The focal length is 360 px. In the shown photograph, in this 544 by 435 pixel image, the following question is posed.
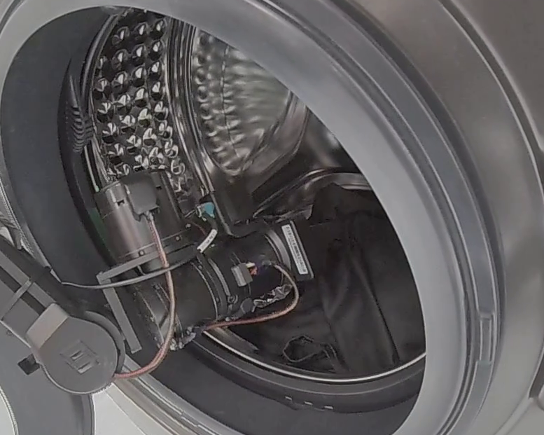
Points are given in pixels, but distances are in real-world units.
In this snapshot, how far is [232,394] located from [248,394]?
0.015m

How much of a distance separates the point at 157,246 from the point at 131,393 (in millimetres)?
238

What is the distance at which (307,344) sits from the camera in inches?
13.07

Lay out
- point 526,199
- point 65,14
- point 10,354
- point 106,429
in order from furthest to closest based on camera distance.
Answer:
point 106,429
point 10,354
point 65,14
point 526,199

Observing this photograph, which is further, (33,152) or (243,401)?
(243,401)

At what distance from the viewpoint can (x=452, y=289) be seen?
3.71 inches

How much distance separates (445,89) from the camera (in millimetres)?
78

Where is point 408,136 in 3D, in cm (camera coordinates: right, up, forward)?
(3.1, 2.0, 8.4)

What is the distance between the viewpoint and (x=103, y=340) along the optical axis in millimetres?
197

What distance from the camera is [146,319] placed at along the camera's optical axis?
8.28 inches

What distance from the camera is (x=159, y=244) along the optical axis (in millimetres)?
210

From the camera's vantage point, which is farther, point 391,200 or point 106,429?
point 106,429

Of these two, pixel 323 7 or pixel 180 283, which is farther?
pixel 180 283

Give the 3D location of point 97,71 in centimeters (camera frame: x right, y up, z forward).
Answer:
(-11.4, 10.3, 23.2)

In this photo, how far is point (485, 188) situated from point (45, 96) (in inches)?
9.24

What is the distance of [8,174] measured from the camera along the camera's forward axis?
0.215m

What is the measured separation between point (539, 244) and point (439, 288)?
29 mm

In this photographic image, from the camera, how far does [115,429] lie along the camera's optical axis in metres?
0.749

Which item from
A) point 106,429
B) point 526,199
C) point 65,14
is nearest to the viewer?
point 526,199

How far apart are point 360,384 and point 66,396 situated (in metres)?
0.284

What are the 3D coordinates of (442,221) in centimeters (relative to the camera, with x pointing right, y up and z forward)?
(4.3, 0.1, 8.8)

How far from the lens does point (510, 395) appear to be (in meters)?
0.101
